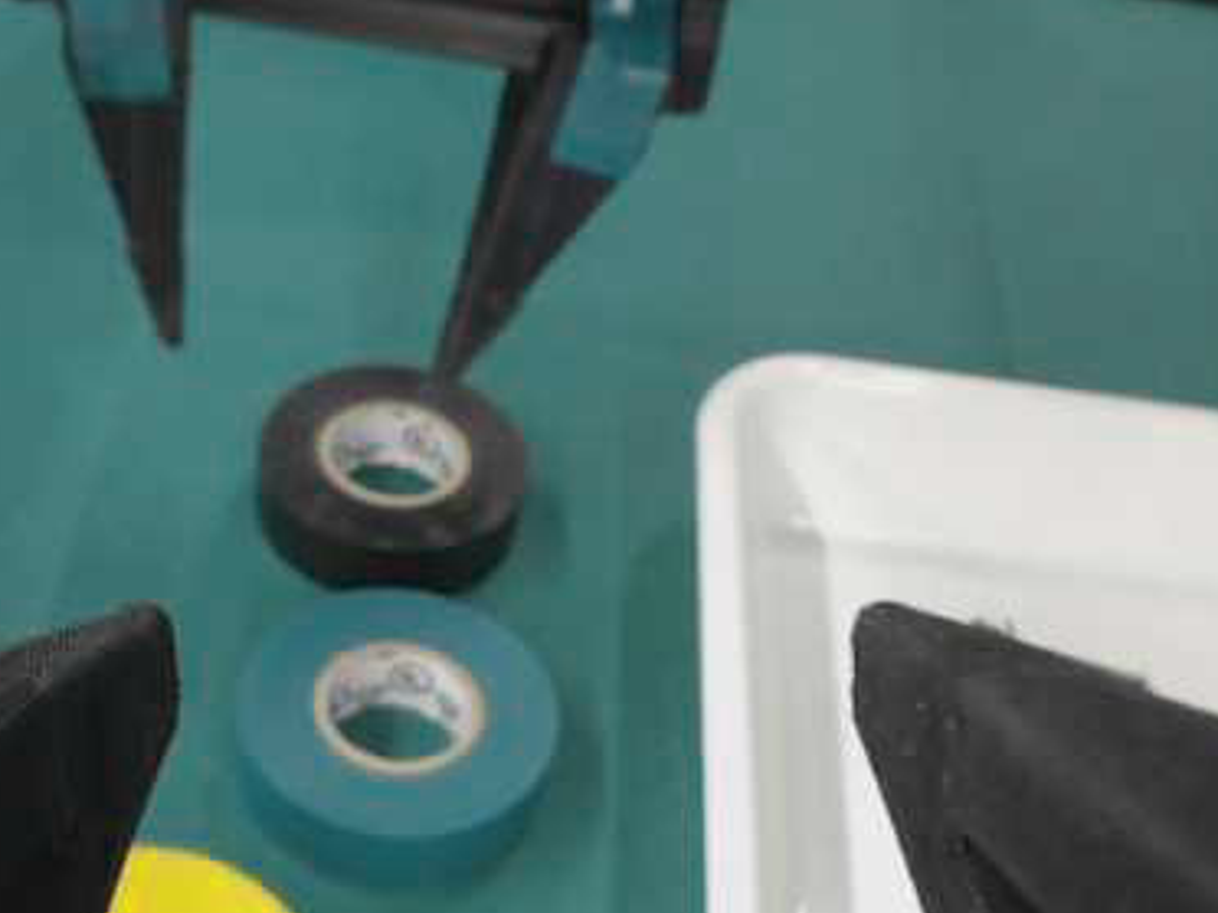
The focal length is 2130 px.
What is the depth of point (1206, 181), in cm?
68.8
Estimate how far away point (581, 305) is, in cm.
58.8
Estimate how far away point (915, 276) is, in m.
0.624
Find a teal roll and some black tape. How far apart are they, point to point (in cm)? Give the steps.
Teal roll: pixel (397, 718), depth: about 47.5 cm
Black tape: pixel (361, 430), depth: about 51.0 cm
Gap across the image: about 6.8 cm
Depth gap = 51.0 - 47.5 = 3.5 cm
Total distance = sqrt(gap across the image^2 + depth gap^2) = sqrt(6.8^2 + 3.5^2) = 7.6 cm
